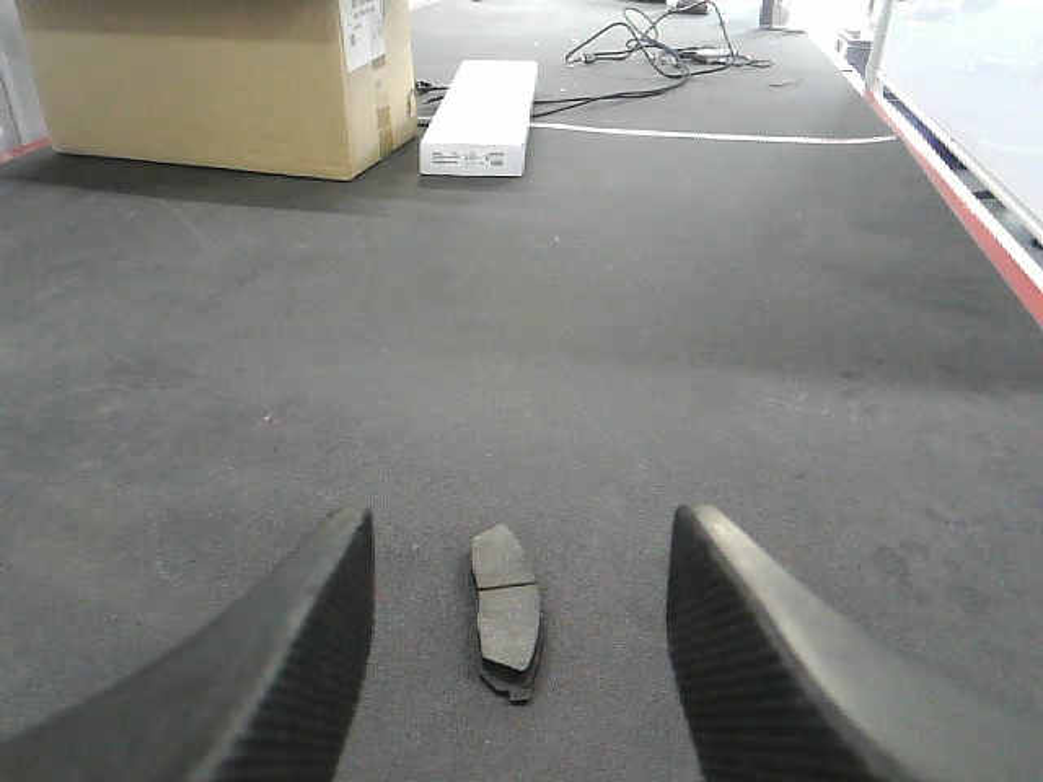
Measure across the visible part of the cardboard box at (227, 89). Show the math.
Physical span ≈ 49.5 cm
Opposite edges: (39, 89), (411, 89)
Span in pixels = 411 - 39 = 372 px
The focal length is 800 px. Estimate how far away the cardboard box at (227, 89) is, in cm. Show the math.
Distance = focal length × physical span / span in pixels = 800 × 49.5 / 372 = 106.5 cm
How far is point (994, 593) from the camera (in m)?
0.44
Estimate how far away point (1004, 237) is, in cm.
90.0
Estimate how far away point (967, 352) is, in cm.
67.2
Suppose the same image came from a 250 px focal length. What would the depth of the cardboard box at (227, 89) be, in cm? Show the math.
Distance = focal length × physical span / span in pixels = 250 × 49.5 / 372 = 33.3 cm
